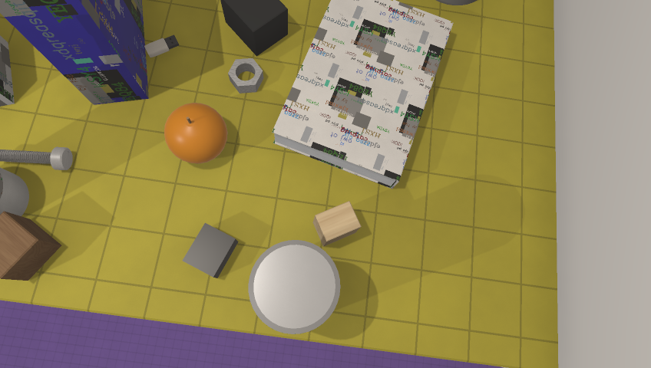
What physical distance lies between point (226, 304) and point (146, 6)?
346 millimetres

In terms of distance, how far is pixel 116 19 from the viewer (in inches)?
15.24

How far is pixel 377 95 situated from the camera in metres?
0.448

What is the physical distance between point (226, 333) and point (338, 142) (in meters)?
0.896

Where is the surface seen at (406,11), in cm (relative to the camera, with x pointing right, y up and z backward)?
(9.0, 19.2, -47.8)

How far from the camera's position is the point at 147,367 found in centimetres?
111.9

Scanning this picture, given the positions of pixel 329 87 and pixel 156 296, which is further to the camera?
pixel 329 87

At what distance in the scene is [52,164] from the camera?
1.364 ft

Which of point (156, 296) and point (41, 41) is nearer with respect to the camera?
point (41, 41)

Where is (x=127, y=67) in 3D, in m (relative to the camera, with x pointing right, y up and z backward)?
(-0.184, 0.108, -0.399)

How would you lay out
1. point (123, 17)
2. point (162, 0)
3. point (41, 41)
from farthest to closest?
point (162, 0), point (123, 17), point (41, 41)

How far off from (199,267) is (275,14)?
26.6 centimetres

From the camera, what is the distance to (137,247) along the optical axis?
42.0 centimetres

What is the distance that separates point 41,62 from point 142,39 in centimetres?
10.9

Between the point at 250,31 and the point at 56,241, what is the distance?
11.10 inches

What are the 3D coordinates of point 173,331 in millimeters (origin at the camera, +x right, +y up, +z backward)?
(-406, -395, -1147)

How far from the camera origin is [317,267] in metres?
0.309

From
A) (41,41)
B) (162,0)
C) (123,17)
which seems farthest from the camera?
(162,0)

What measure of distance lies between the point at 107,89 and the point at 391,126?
0.945 feet

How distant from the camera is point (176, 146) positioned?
403 millimetres

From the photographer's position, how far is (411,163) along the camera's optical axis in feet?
1.527

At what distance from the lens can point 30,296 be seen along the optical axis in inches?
15.79

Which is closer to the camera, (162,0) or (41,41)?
(41,41)
